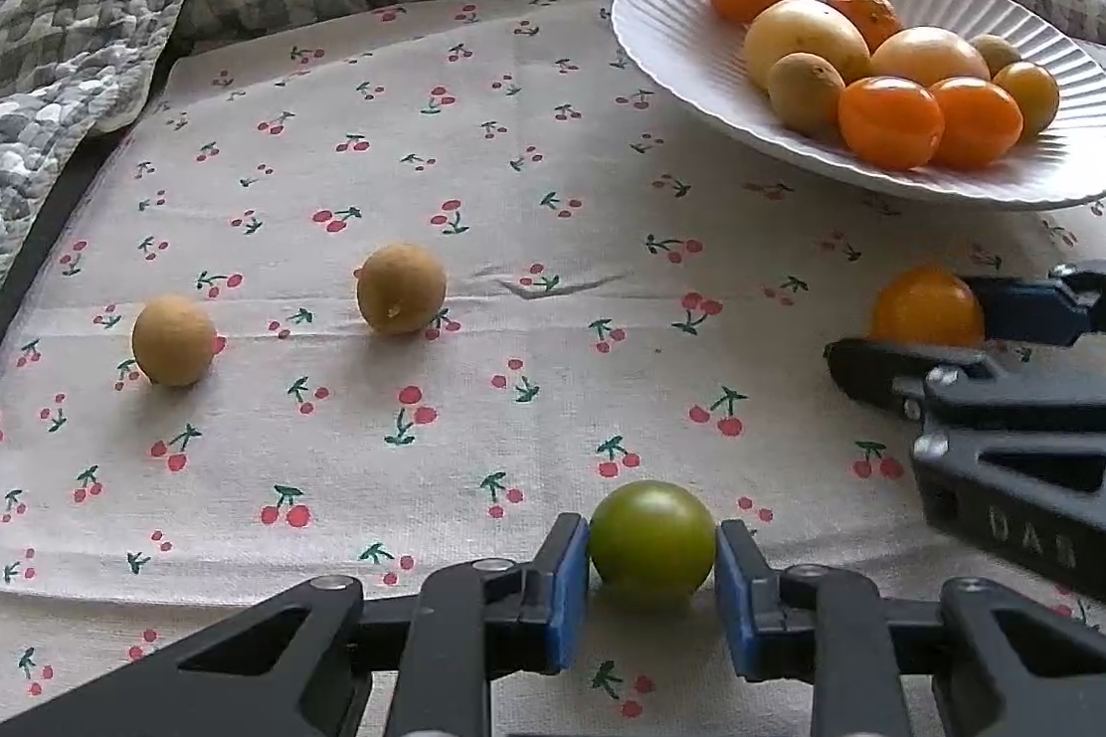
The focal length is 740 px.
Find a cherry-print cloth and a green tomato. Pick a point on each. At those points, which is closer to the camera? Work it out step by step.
Cherry-print cloth: pixel (651, 283), depth: about 22.6 cm
Green tomato: pixel (651, 535), depth: about 14.4 cm
Depths: 14.4 < 22.6
Answer: green tomato
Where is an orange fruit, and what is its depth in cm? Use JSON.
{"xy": [889, 122], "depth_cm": 21.7}
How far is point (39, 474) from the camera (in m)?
0.164
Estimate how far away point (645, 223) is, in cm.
24.2
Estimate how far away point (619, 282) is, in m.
0.226
